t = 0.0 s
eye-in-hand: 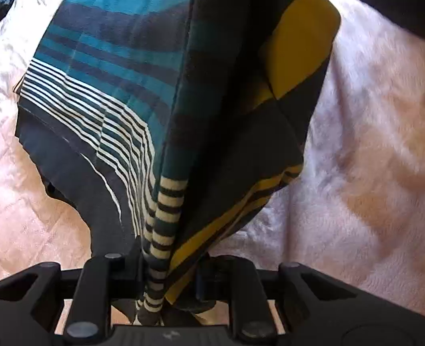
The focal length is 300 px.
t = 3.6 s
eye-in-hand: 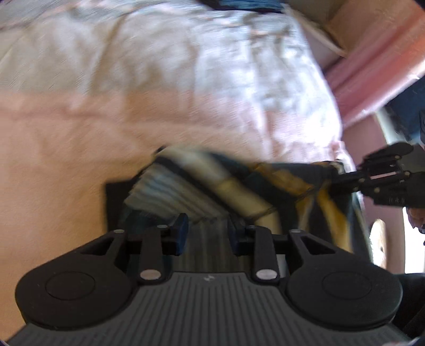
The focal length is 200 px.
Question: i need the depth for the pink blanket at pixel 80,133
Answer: 7.9 inches.

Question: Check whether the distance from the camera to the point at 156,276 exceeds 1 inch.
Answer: Yes.

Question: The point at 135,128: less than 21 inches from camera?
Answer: Yes.

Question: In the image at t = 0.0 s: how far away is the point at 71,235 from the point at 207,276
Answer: 14.2 inches.

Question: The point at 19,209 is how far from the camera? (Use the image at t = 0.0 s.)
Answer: 17.7 inches.

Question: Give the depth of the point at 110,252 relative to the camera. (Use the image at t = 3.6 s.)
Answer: 2.8 inches.

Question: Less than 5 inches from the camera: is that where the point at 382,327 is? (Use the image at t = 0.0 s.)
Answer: Yes.

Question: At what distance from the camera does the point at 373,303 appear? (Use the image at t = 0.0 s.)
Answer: 2.8 inches.

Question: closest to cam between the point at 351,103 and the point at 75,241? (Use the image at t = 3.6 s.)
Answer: The point at 75,241.

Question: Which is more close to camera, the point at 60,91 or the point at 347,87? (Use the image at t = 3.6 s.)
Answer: The point at 60,91.

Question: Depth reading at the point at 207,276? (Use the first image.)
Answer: 3.9 inches.

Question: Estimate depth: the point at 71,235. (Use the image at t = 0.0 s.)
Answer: 15.4 inches.

